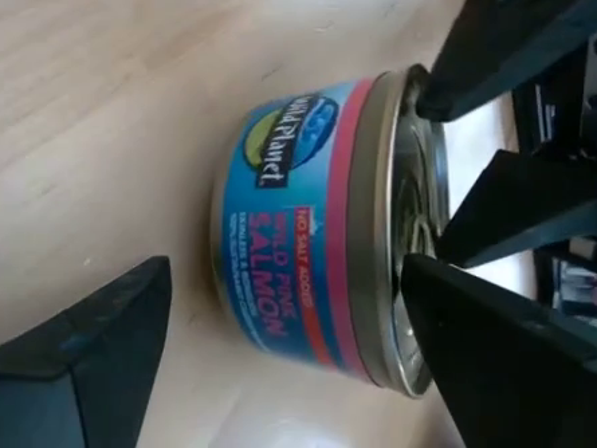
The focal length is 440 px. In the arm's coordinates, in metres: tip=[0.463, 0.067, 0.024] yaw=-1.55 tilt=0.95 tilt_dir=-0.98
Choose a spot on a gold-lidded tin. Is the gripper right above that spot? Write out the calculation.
Gold-lidded tin: at (330, 192)
Spot straight below the gripper: (284, 282)
Gap right in the picture: about -0.001 m
Gap up in the picture: about 0.021 m
Picture right, in the arm's axes = (cos(yaw), sin(yaw)) = (cos(-1.55), sin(-1.55)) = (0.021, -1.000)
Picture up, in the arm's axes = (-sin(yaw), cos(yaw)) = (1.000, 0.021)
Move = gap right * picture right + gap up * picture up = -0.001 * (0.021, -1.000) + 0.021 * (1.000, 0.021) = (0.021, 0.001) m
New position = tip + move = (0.463, 0.067) + (0.021, 0.001) = (0.484, 0.068) m
Length of the move = sqrt(0.021^2 + 0.001^2) = 0.021 m
Lined up (within 0.02 m)? 0.021 >= 0.02, so no
